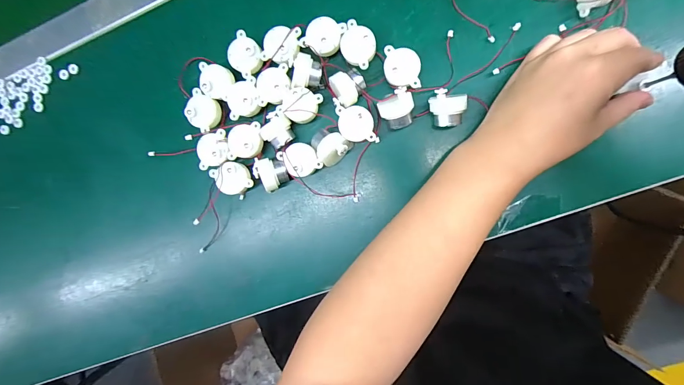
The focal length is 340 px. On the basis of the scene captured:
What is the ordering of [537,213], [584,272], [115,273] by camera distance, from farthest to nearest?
[584,272] → [115,273] → [537,213]

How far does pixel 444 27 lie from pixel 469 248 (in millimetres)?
205

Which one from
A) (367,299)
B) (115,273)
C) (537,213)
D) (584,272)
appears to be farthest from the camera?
(584,272)

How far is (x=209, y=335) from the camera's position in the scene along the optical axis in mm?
938

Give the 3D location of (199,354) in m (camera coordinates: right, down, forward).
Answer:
(-0.377, 0.428, 0.892)

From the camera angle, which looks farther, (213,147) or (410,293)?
(213,147)

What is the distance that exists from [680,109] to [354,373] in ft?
1.16

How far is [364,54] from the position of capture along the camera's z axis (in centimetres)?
30.8

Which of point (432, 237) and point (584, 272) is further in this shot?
point (584, 272)

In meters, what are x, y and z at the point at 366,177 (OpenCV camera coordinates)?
(0.024, -0.015, 0.339)

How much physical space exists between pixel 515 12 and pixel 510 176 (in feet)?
0.53

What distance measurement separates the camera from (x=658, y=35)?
291 mm

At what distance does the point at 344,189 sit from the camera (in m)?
0.34

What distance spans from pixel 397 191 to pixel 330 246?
0.09 metres

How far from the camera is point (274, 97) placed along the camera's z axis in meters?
0.32

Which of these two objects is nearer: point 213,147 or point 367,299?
point 367,299

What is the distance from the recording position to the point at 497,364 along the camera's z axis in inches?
12.54

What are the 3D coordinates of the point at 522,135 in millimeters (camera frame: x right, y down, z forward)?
(137, -43, 255)

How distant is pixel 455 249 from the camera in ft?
0.88

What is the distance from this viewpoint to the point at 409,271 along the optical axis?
26.5 cm

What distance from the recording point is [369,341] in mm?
259

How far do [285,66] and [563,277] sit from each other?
0.40 m

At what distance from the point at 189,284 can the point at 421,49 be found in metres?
0.35
